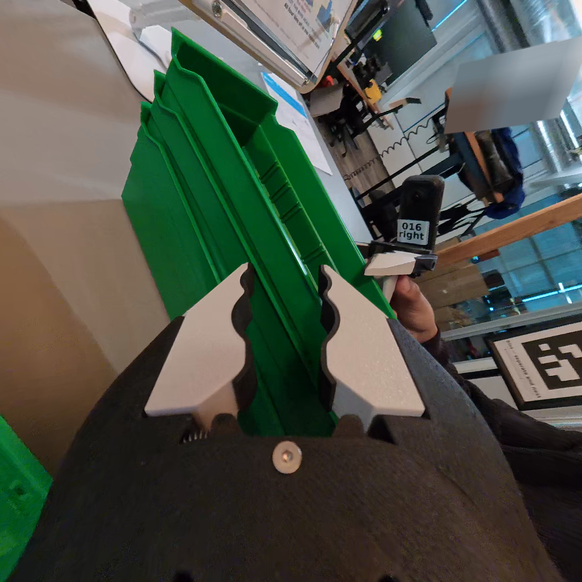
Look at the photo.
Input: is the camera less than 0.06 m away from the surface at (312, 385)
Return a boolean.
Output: False
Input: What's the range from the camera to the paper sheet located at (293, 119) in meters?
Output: 0.711 m.
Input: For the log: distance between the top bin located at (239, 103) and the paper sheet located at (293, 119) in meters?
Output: 0.609 m.
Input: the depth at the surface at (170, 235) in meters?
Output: 0.192 m.
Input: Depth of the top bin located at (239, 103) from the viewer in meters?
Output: 0.208 m.
